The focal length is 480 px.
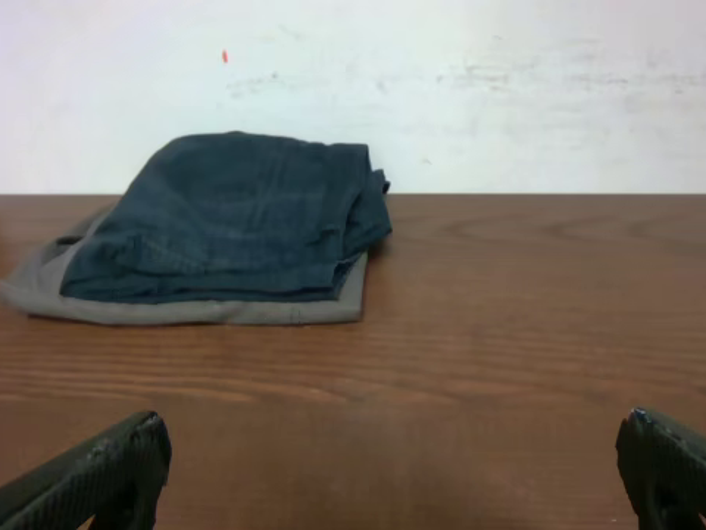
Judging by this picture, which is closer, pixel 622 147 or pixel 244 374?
pixel 244 374

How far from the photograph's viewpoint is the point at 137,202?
440mm

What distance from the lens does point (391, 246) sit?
1.635ft

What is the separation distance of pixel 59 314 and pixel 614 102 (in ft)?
1.961

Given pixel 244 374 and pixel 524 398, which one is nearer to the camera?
pixel 524 398

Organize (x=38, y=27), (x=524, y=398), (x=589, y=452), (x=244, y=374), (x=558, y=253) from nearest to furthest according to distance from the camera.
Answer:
1. (x=589, y=452)
2. (x=524, y=398)
3. (x=244, y=374)
4. (x=558, y=253)
5. (x=38, y=27)

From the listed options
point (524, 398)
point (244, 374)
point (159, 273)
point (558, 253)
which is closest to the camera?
point (524, 398)

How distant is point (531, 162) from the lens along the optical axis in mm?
575

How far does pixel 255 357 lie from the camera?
0.366 m

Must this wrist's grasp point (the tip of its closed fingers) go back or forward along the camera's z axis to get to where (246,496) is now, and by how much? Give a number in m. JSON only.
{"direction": "forward", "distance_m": 0.173}

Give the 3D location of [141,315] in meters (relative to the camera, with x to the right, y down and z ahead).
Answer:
(-0.167, 0.041, 0.396)

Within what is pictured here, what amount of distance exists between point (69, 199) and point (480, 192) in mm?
527

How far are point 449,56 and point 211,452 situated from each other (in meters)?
0.454

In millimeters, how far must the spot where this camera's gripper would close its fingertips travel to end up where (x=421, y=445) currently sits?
209

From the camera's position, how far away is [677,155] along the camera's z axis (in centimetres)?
55.3

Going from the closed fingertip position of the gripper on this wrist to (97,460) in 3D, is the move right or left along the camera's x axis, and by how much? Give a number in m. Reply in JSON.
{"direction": "left", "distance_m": 0.047}

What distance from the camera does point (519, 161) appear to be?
0.575m

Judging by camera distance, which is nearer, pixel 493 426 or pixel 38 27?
pixel 493 426

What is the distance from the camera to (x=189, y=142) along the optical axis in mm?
544

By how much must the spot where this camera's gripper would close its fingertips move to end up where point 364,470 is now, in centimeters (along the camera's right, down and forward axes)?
(-0.1, 8.5, 18.1)

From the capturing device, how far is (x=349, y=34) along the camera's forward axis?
51.7 cm

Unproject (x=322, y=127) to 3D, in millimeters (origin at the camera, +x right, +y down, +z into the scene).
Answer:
(-35, -164, 574)

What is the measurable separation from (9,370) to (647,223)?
0.619 metres

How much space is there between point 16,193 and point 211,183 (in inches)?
13.18

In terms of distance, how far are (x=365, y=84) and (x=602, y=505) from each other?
465mm

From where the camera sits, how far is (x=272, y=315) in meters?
0.391

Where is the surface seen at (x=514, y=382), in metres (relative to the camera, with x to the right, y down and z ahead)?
(0.113, 0.082, 0.325)
